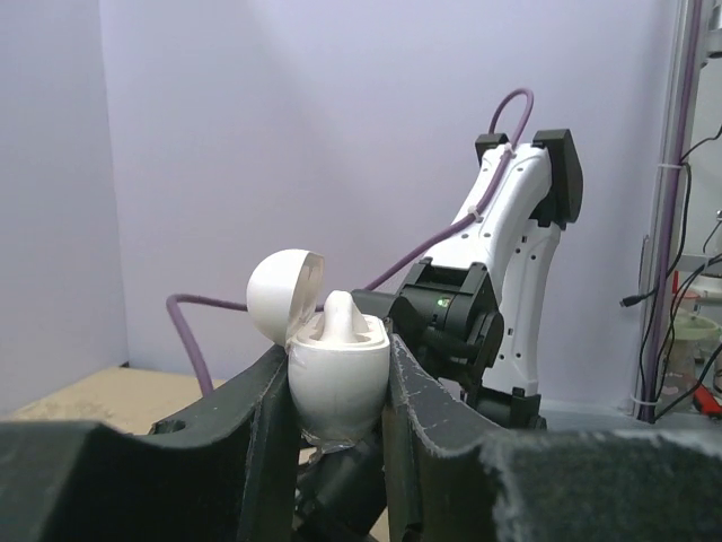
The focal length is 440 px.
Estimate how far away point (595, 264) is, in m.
0.735
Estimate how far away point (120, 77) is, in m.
0.879
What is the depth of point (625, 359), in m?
0.749
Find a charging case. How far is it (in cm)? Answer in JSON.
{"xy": [336, 347], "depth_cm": 10.4}
